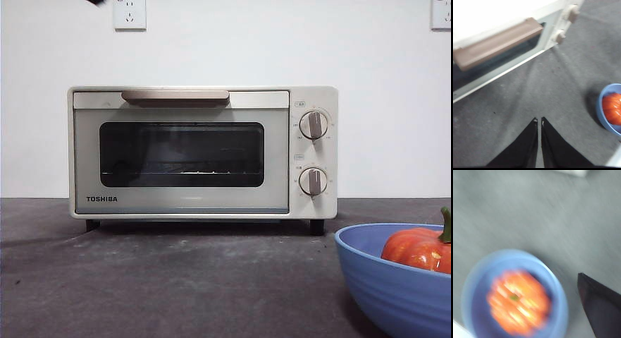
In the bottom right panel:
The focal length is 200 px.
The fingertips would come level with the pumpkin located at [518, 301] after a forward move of 11.2 cm.
